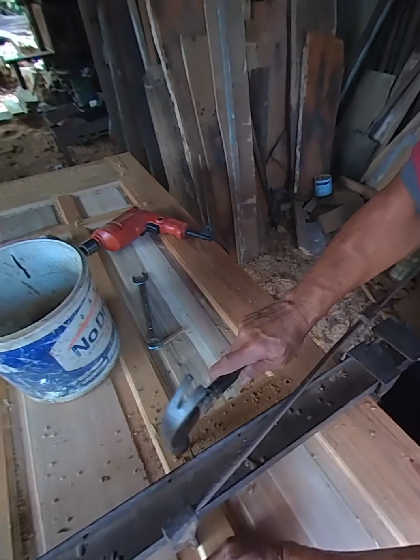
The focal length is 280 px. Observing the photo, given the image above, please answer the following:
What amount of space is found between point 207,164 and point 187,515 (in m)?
1.304

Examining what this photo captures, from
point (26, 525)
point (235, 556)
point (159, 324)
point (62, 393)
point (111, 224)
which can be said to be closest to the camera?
point (235, 556)

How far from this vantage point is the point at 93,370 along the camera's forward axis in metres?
0.435

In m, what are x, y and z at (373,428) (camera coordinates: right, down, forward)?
(0.235, 0.213, 0.410)

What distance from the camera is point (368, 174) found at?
2.116 meters

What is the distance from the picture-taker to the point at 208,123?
128.8 centimetres

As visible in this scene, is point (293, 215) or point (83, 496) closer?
point (83, 496)

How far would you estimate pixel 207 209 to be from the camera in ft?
4.508

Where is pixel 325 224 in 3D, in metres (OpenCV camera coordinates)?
(0.719, -0.346, 1.761)

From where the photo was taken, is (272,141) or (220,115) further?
(272,141)

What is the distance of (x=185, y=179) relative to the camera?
149.4cm

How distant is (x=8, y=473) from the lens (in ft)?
1.257

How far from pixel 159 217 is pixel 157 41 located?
2.874 ft

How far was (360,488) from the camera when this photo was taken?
1.219ft

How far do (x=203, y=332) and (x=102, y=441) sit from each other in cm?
23.3

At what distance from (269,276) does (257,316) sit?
1175mm

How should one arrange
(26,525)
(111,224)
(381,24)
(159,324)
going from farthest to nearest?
(381,24) > (111,224) > (159,324) > (26,525)

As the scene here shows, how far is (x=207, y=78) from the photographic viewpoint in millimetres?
1146

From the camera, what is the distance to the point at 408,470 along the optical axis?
37.7 centimetres

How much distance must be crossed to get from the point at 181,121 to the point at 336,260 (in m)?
1.104

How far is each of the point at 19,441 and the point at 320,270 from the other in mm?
494

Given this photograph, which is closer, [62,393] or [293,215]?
[62,393]

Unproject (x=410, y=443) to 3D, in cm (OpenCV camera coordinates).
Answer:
(27.6, 22.6, 39.4)
